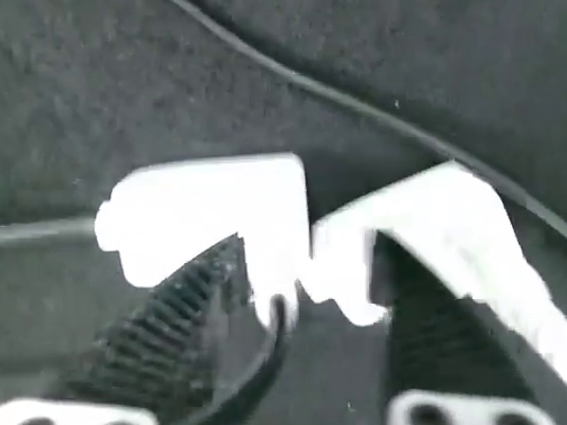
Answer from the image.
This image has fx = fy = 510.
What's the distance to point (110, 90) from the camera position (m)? Point (110, 90) sits about 0.131 meters away.
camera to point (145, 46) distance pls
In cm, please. Its depth is about 12.4 centimeters.
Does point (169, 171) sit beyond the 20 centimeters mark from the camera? No.
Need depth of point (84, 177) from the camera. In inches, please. Looks like 5.7 inches.
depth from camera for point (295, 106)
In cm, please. Maybe 13.0 centimeters.
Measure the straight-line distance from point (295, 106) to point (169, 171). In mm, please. It's about 40 millimeters.
